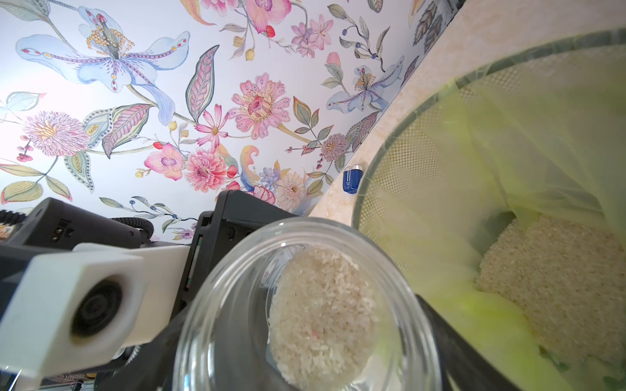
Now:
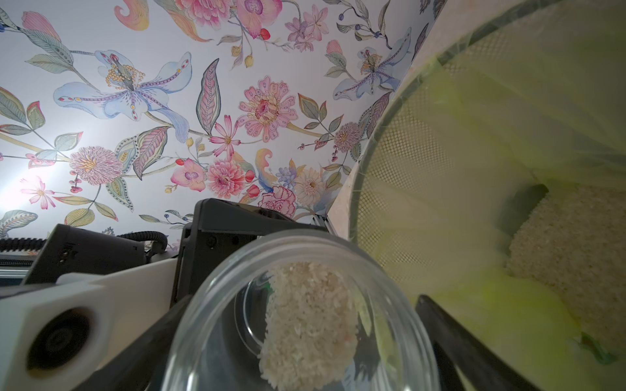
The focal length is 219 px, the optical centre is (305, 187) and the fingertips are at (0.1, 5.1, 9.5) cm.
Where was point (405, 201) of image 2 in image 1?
[403, 211]
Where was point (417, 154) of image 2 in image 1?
[418, 168]
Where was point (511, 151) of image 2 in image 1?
[496, 176]
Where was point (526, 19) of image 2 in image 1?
[539, 61]
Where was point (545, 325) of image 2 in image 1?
[517, 335]
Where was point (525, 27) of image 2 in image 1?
[536, 68]
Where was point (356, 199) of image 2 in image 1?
[360, 203]
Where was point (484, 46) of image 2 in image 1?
[497, 78]
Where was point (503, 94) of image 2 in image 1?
[505, 123]
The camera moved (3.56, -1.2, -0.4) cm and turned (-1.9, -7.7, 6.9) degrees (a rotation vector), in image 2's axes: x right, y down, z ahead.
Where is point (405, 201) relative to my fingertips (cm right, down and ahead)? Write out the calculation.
Match in image 1: (403, 211)
Lens distortion: small
Corrected for the turn = (403, 211) rotated by (1.9, 7.7, -6.9) degrees = (442, 191)
Disparity in x = 442 − 405 = 37 px
Pixels from centre = 442 − 305 = 137 px
Depth = (focal length × move right − pixels from centre × move ahead) ÷ disparity = (219 × 3.56 − 137 × (-0.4)) ÷ 37 = (779.64 − (-54.8)) ÷ 37 = 834.44 ÷ 37 = 22.6 cm
Right of the camera = (x − centre x) × depth ÷ focal length = (405 − 305) × 22.6 ÷ 219 = 10.3 cm
Down from the camera = (y − centre y) × depth ÷ focal length = (201 − 187) × 22.6 ÷ 219 = 1.4 cm
From the fingertips = (right, down, depth) − fingertips = (10.3, 1.4, 22.6) − (0.1, 5.1, 9.5) = (10.2, -3.7, 13.1) cm
Between the fingers? no
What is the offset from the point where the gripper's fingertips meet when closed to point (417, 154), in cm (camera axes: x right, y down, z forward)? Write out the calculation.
Match in image 1: (418, 168)
Lens distortion: small
Corrected for the turn = (418, 168) rotated by (1.9, 7.7, -6.9) degrees = (455, 142)
Disparity in x = 455 − 417 = 38 px
Pixels from centre = 455 − 305 = 150 px
Depth = (focal length × move right − pixels from centre × move ahead) ÷ disparity = (219 × 3.56 − 150 × (-0.4)) ÷ 38 = (779.64 − (-60)) ÷ 38 = 839.64 ÷ 38 = 22.1 cm
Right of the camera ≈ 11.3 cm
Down from the camera ≈ -3.1 cm
From the fingertips = (right, down, depth) − fingertips = (11.3, -3.1, 22.1) − (0.1, 5.1, 9.5) = (11.2, -8.2, 12.6) cm
Between the fingers? no
